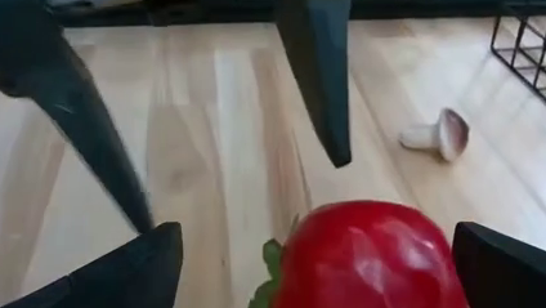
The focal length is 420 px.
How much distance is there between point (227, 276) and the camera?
18.3cm

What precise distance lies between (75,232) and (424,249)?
159mm

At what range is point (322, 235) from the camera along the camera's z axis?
120 millimetres

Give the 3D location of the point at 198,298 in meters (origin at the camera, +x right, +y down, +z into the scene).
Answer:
(-0.031, 0.060, 0.175)

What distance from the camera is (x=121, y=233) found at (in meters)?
0.199

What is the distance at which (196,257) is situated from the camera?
190mm

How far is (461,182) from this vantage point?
23.0 centimetres

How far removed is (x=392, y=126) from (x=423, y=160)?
1.30 inches

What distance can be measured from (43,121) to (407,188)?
0.218 m

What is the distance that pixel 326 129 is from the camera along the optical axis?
0.472 ft

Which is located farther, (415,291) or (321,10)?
(321,10)

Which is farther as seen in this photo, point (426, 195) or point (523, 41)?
point (523, 41)

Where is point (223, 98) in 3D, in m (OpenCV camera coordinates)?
(-0.033, -0.036, 0.283)

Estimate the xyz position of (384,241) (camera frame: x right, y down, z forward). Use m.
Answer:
(0.031, 0.024, 0.115)

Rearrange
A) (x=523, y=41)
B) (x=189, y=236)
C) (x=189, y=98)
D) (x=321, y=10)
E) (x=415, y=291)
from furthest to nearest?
(x=523, y=41), (x=189, y=98), (x=189, y=236), (x=321, y=10), (x=415, y=291)

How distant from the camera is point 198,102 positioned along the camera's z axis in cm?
27.9

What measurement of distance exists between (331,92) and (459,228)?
60 millimetres

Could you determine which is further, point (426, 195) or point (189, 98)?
point (189, 98)

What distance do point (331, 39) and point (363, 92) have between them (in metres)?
0.161

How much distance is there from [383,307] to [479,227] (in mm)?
31

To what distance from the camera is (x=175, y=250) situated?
0.333ft

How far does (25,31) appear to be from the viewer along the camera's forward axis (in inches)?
4.54

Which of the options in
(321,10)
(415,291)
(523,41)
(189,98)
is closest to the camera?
(415,291)
